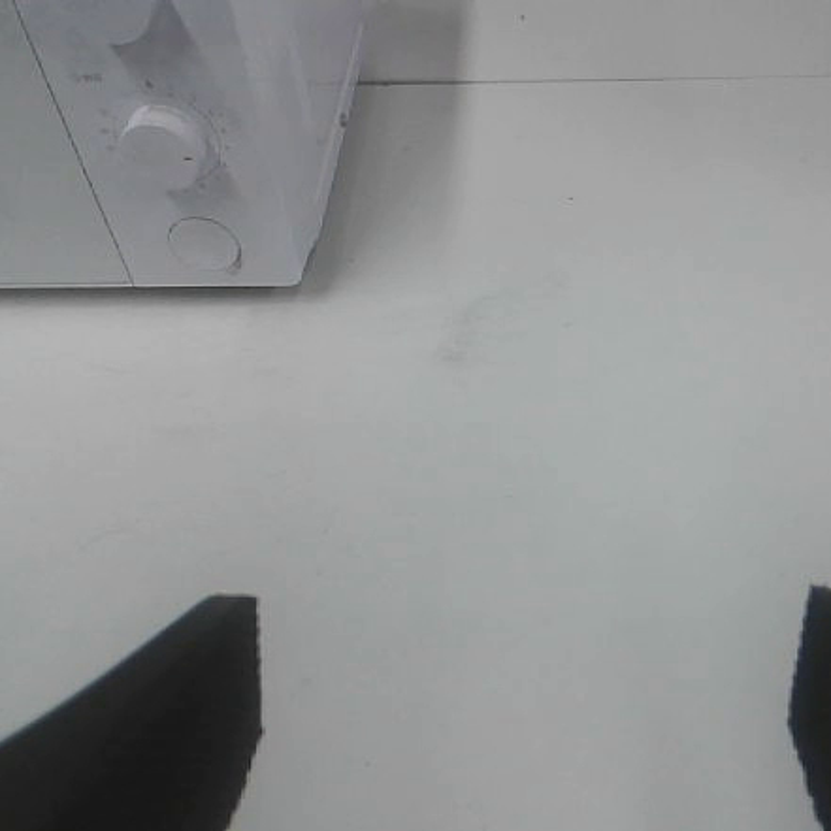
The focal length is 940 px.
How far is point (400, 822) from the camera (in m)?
0.347
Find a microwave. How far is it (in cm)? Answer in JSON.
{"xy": [119, 142], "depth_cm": 43.8}
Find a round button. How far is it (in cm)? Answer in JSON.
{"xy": [202, 244], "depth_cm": 50.0}
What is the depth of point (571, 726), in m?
0.368
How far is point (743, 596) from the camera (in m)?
0.406
